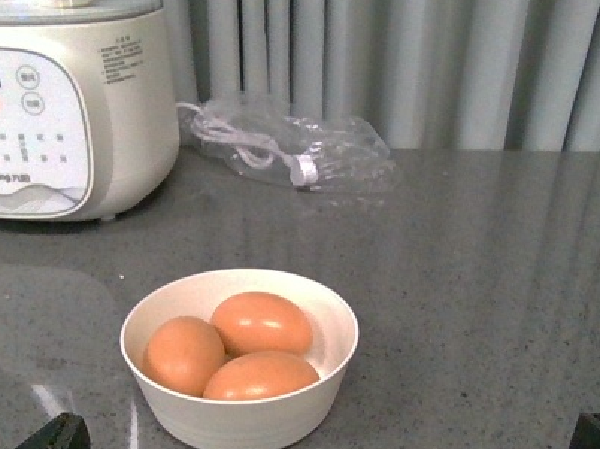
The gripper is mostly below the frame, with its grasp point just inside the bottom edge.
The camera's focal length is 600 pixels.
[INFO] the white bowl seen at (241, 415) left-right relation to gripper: Left
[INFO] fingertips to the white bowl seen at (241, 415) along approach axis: 12 cm
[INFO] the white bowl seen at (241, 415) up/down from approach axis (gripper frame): Down by 11 cm
